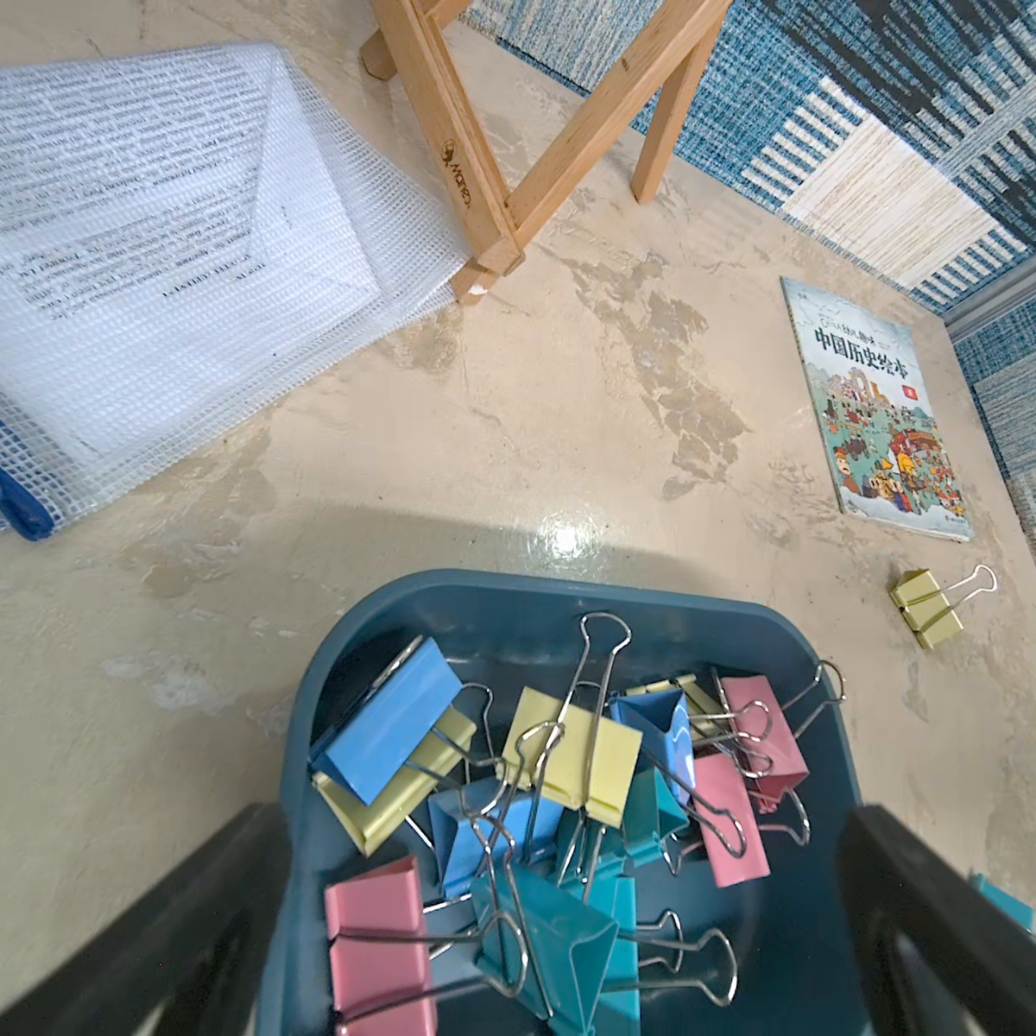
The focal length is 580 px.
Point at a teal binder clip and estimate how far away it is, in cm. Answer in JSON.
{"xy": [571, 933], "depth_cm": 18.9}
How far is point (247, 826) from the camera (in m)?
0.083
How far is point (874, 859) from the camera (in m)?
0.087
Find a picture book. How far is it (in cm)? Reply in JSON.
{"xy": [876, 419], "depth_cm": 55.1}
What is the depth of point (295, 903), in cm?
18.7
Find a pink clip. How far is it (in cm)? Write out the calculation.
Position in the image: (382, 973)
Opposite edges: (329, 955), (426, 945)
Span in pixels = √((426 − 329)² + (955 − 945)²) = 98 px
Physical span ≈ 3.0 cm
Distance from the camera = focal length × physical span ÷ span in pixels = 580 × 3.0 ÷ 98 = 17.8 cm
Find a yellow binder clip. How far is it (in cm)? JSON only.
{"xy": [917, 595], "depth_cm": 45.9}
